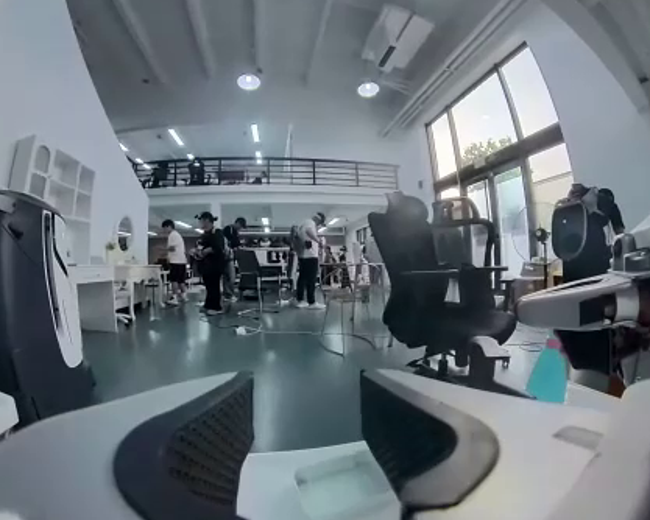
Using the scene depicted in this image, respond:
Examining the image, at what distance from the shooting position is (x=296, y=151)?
244.41 inches

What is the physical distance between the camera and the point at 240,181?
5958 mm

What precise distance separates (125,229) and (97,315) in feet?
5.347

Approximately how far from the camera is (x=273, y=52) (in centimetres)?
449.6

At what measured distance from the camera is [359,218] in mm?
6530

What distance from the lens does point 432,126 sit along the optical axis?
18.339ft

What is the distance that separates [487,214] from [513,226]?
715 mm

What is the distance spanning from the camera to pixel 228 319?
9.712ft

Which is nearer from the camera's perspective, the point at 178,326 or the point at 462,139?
the point at 178,326

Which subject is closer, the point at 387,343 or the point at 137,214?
the point at 387,343

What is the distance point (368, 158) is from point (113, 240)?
255.72 inches

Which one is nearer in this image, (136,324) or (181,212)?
(136,324)

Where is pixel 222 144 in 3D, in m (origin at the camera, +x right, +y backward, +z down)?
(-3.083, -6.317, -3.566)

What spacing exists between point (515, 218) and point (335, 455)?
15.718 feet

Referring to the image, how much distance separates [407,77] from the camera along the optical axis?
4901 millimetres

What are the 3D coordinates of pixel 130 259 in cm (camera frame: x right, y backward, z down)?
(-309.0, -303.8, -0.6)

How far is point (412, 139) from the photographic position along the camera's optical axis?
19.921 feet

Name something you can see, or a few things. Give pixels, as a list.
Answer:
- clear box (343,481)
